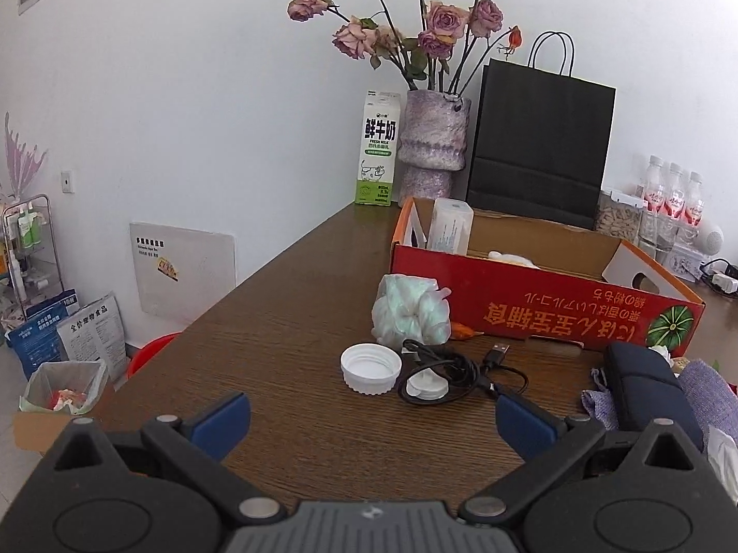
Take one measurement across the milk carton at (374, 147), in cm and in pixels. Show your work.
Real span ≈ 6.9 cm
Opposite edges: (360, 146), (395, 150)
Span in the image = √((395 - 360)² + (150 - 146)²) = 35 px
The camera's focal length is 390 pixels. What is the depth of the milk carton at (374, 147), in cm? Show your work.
Distance from the camera = focal length · real span / span in the image = 390 · 6.9 / 35 = 76.9 cm
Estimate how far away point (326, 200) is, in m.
0.897
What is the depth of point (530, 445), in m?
0.108
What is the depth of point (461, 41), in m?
0.612
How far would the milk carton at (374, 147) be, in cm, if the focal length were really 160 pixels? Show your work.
Distance from the camera = focal length · real span / span in the image = 160 · 6.9 / 35 = 31.5 cm
